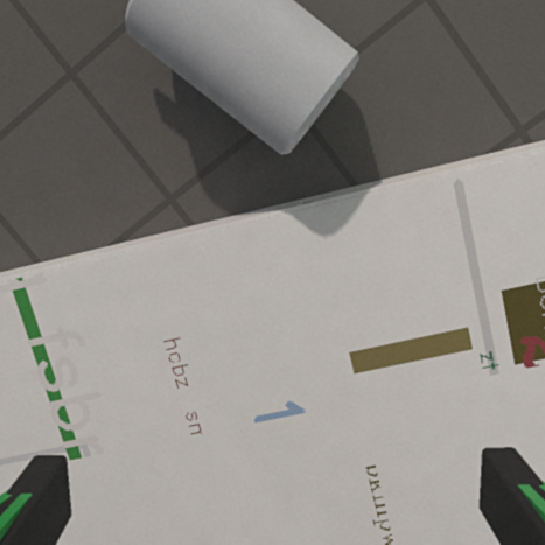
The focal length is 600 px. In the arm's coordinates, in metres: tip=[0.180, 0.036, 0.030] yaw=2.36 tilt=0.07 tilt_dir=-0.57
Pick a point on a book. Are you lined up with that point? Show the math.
Book: pixel (307, 364)
Spot straight below the gripper: (286, 377)
Gap right in the picture ≈ 0.006 m
Gap up in the picture ≈ 0.003 m
Picture right, in the arm's axes = (cos(yaw), sin(yaw)) = (cos(2.36), sin(2.36)) = (-0.710, 0.704)
Picture up, in the arm's axes = (-sin(yaw), cos(yaw)) = (-0.704, -0.710)
Move = gap right · picture right + gap up · picture up = 0.006 · (-0.710, 0.704) + 0.003 · (-0.704, -0.710) = (-0.006, 0.002) m
Target = tip + move = (0.180, 0.036) + (-0.006, 0.002) = (0.174, 0.038) m
Length of the move = √((-0.006)² + 0.002²) = 0.006 m
Lined up (within 0.02 m)? 0.006 < 0.02, so yes
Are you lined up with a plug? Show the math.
Plug: pixel (244, 53)
Spot straight below the gripper: (286, 377)
Gap right in the picture ≈ -0.007 m
Gap up in the picture ≈ 0.075 m
Picture right, in the arm's axes = (cos(yaw), sin(yaw)) = (cos(2.36), sin(2.36)) = (-0.710, 0.704)
Picture up, in the arm's axes = (-sin(yaw), cos(yaw)) = (-0.704, -0.710)
Move = gap right · picture right + gap up · picture up = -0.007 · (-0.710, 0.704) + 0.075 · (-0.704, -0.710) = (-0.048, -0.058) m
Target = tip + move = (0.180, 0.036) + (-0.048, -0.058) = (0.132, -0.022) m
Length of the move = √((-0.048)² + (-0.058)²) = 0.075 m
Lined up (within 0.02 m)? 0.075 ≥ 0.02, so no
